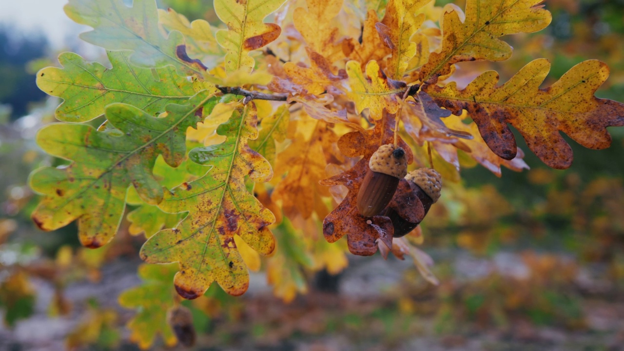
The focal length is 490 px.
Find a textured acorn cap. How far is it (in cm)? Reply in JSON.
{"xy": [389, 161], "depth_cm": 20.3}
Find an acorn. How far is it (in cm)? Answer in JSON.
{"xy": [381, 179], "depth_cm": 20.2}
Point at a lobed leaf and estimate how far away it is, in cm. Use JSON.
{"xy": [217, 213], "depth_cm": 21.2}
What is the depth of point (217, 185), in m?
0.211
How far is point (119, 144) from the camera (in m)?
0.194
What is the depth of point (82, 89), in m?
0.214
